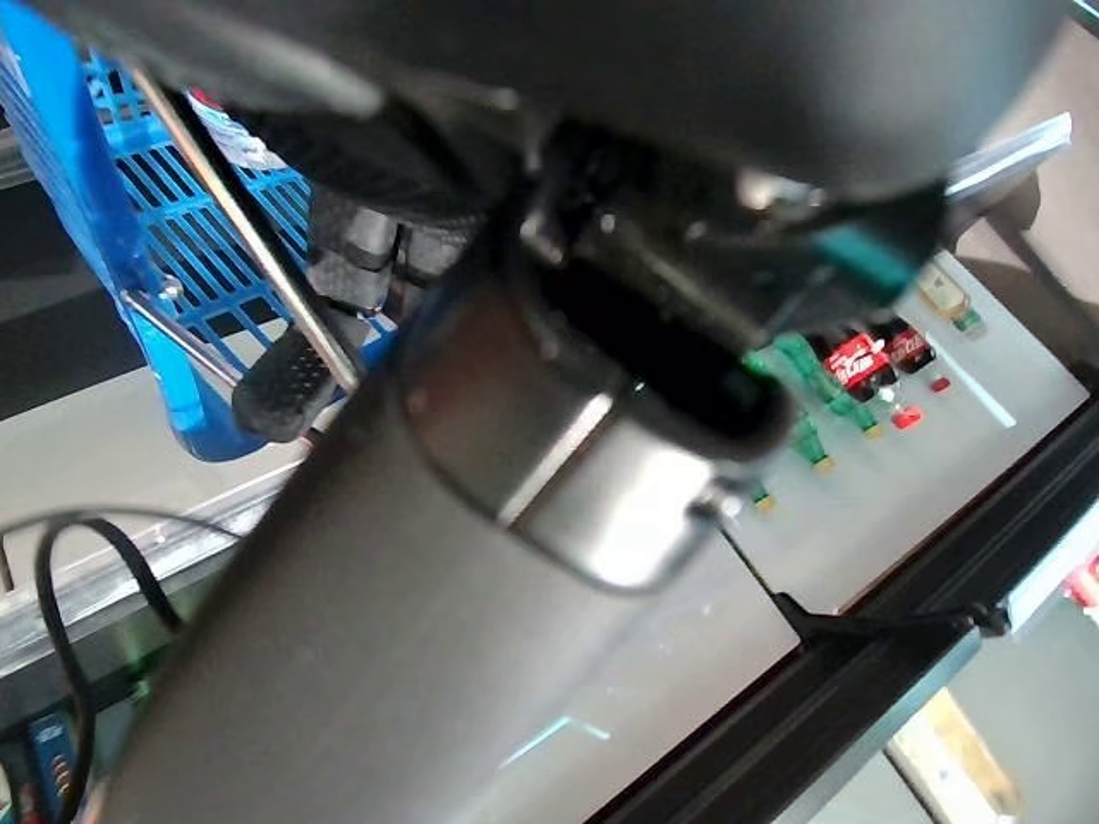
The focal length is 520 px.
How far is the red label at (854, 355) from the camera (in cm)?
62.1
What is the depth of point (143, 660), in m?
0.530
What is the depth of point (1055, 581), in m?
0.479
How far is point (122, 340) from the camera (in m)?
0.686
